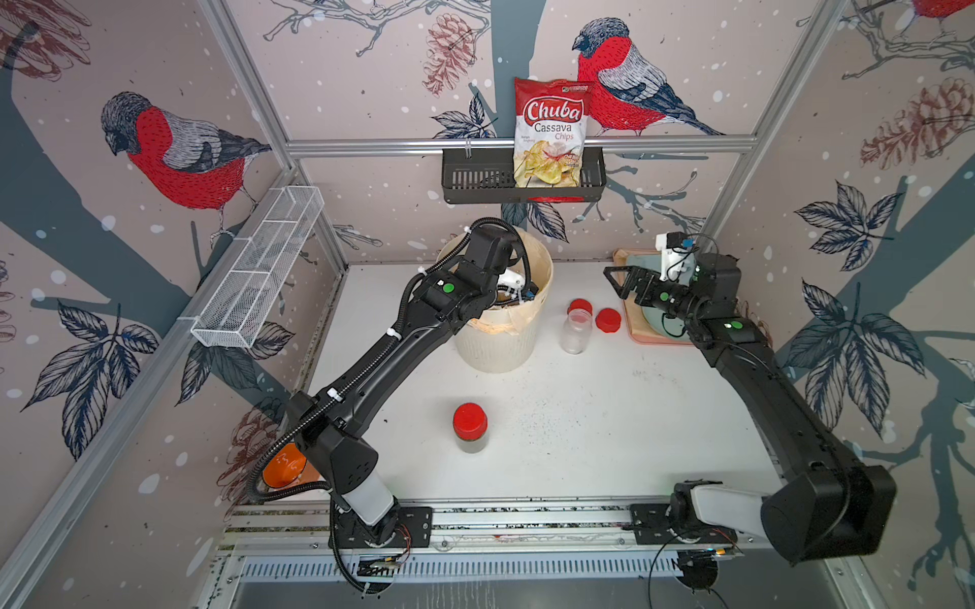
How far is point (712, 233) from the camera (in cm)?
116.5
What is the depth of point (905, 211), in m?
0.624
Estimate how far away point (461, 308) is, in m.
0.502
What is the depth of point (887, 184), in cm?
65.0
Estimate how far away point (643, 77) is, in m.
0.875
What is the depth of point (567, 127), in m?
0.862
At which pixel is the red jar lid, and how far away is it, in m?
(581, 303), 1.132 m
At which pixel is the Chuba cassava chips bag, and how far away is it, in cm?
(550, 115), 85.8 cm
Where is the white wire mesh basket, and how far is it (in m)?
(258, 262), 0.811 m
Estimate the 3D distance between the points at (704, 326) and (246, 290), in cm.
85.9
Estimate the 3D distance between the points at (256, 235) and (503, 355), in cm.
61.4
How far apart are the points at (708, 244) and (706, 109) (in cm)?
44.7
